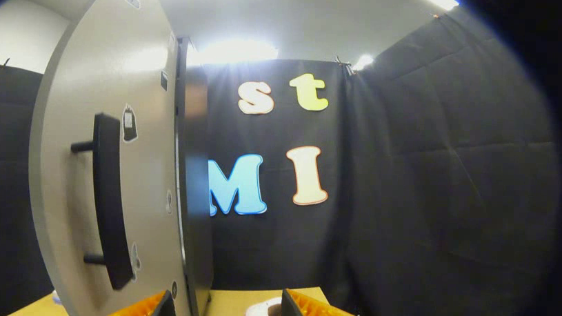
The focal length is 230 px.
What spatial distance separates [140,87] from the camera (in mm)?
233

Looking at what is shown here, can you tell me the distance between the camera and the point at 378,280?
732mm

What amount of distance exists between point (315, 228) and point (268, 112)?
0.66 m

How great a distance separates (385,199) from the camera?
0.85 metres

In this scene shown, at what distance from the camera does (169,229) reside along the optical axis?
32.2cm

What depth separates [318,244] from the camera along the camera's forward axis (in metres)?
0.91

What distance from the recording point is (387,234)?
0.79 metres

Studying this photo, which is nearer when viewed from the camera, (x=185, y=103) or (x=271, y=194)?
(x=185, y=103)

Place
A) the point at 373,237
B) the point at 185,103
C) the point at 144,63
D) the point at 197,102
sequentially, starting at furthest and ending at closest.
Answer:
the point at 373,237 > the point at 197,102 > the point at 185,103 > the point at 144,63

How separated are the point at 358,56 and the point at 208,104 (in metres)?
1.04

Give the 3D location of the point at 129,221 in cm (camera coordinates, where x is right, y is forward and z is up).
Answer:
(-15.5, 17.8, -7.1)

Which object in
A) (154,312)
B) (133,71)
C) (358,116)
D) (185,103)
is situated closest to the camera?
(154,312)

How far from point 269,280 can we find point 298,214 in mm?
366

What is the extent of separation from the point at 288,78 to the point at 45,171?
123.9cm

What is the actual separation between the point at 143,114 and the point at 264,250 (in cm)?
82.1

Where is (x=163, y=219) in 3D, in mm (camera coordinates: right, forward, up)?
(-181, 292, -105)

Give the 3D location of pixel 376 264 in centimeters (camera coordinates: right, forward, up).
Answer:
(43.7, 77.3, -47.3)

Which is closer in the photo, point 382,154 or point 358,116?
point 382,154

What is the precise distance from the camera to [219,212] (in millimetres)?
881

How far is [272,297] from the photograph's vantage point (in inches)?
25.67

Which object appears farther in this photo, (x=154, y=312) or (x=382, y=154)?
(x=382, y=154)

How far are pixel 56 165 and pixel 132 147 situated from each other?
128 mm

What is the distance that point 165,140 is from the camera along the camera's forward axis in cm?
34.8
